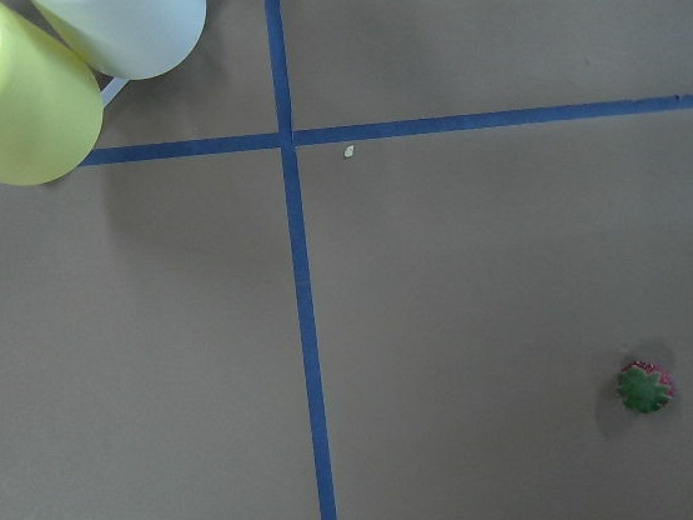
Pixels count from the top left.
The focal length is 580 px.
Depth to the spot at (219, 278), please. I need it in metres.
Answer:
0.367 m.
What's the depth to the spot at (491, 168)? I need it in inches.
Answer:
15.0 in.
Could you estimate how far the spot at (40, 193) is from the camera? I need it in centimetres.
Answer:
36.1 cm.
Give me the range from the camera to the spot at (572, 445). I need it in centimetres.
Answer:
38.0 cm.
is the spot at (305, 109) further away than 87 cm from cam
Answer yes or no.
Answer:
No.
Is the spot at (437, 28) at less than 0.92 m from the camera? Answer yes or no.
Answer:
Yes.
